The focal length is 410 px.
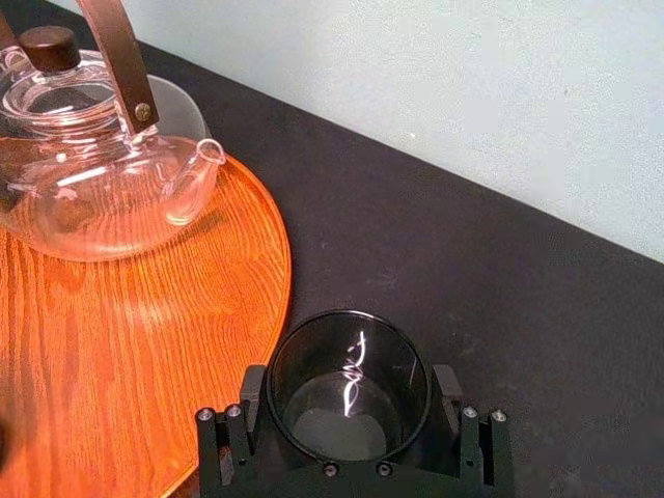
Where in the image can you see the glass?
(350,379)

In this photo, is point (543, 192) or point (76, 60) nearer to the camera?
point (76, 60)

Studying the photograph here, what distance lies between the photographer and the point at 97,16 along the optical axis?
0.181 metres

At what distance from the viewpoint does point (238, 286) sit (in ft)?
0.857

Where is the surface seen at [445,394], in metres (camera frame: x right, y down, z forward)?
(0.044, 0.055, 0.160)

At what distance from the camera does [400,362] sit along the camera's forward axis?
18.5 centimetres

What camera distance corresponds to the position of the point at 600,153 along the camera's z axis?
273mm

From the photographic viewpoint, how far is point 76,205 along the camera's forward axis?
0.763 ft

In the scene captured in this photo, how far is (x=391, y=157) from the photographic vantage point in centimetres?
36.8

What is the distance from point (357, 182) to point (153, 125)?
0.166 metres

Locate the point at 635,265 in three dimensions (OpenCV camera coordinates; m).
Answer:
(0.213, 0.007, 0.287)

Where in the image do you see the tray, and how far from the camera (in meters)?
(126, 354), 0.229 meters

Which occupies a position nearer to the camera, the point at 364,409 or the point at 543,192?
the point at 364,409

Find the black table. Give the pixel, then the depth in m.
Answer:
(467, 270), 0.281 m

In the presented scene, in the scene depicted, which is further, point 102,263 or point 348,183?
point 348,183

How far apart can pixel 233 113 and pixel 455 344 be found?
1.029 ft

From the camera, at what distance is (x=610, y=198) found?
0.941 feet

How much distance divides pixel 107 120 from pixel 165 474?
0.615 ft

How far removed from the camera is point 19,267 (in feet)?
0.883

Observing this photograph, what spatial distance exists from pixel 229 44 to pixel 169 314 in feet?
1.048
